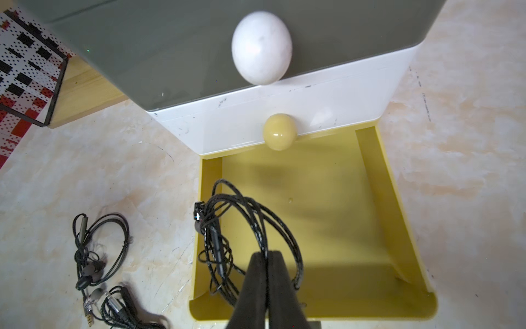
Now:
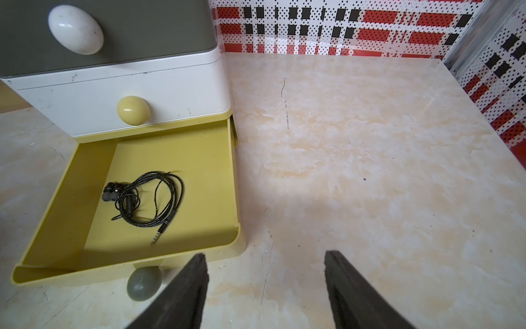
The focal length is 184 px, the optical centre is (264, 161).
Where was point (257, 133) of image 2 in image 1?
[385, 128]
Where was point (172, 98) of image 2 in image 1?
[324, 110]
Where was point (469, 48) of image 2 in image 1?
out of view
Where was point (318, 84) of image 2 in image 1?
[468, 45]
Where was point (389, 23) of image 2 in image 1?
out of view
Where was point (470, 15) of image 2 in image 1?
out of view
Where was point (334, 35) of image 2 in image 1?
out of view
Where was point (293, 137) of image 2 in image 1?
[441, 134]
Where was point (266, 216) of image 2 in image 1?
[421, 248]
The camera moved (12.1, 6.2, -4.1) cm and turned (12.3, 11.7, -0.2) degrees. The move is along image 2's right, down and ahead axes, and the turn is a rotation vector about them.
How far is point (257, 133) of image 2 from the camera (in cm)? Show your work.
Same point in image 1: (385, 128)
Lens distortion: small
Without the rotation = (385, 128) rotated by (-12.3, -11.7, 0.2) degrees = (336, 170)
Disparity in x = 336 - 257 = 79 px
Pixels from centre = 336 - 264 = 72 px
Depth = (focal length * move right - pixels from centre * move ahead) / disparity = (184 * 12.1 - 72 * (-4.1)) / 79 = (2226.4 - (-295.2)) / 79 = 2521.6 / 79 = 31.9 cm
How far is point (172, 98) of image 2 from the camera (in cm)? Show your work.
Same point in image 1: (324, 110)
Lens distortion: small
Without the rotation = (324, 110) rotated by (-12.3, -11.7, 0.2) degrees = (283, 152)
Disparity in x = 283 - 172 = 111 px
Pixels from centre = 283 - 264 = 19 px
Depth = (focal length * move right - pixels from centre * move ahead) / disparity = (184 * 12.1 - 19 * (-4.1)) / 111 = (2226.4 - (-77.9)) / 111 = 2304.3 / 111 = 20.8 cm
